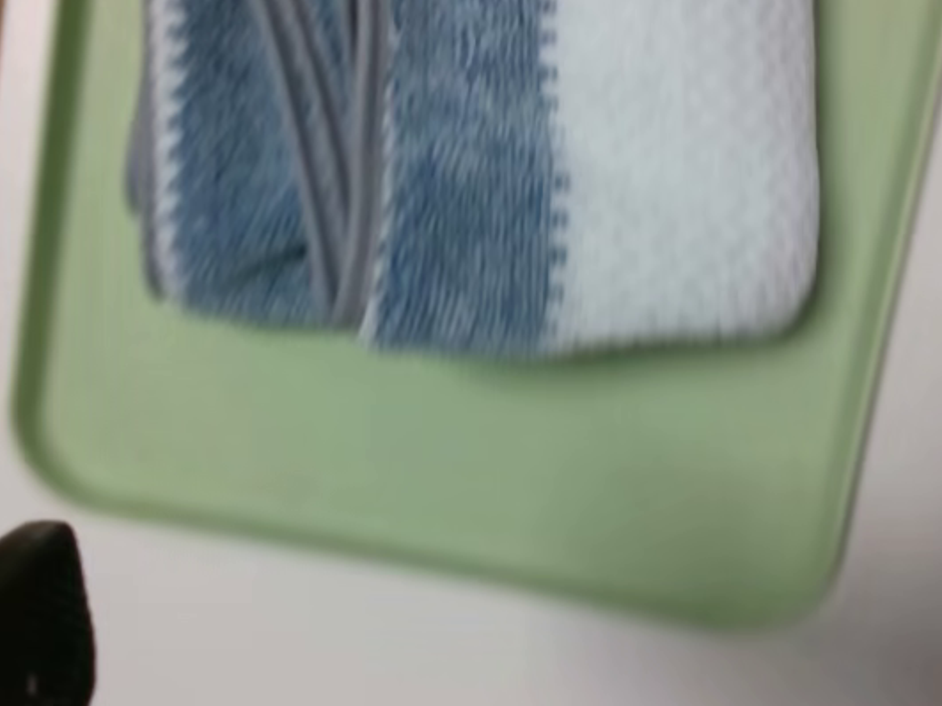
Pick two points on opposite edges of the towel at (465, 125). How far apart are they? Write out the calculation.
Physical span ≈ 17.6 cm
Opposite edges: (151, 125), (815, 125)
Span in pixels = 815 - 151 = 664 px
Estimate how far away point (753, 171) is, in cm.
26.7
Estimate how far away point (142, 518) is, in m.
0.352
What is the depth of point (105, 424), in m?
0.351
